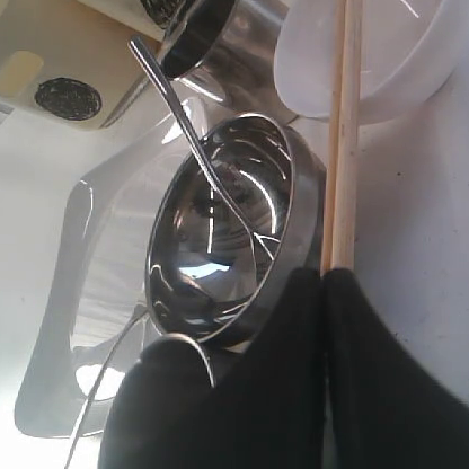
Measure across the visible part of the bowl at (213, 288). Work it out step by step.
Actual size ≈ 12.8 cm
Edge pixels: (211, 342), (267, 118)
Apparent size = √((267 − 211)² + (342 − 118)²) = 231 px
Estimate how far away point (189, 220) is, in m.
0.377
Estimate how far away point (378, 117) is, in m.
0.297
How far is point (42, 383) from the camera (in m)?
0.499
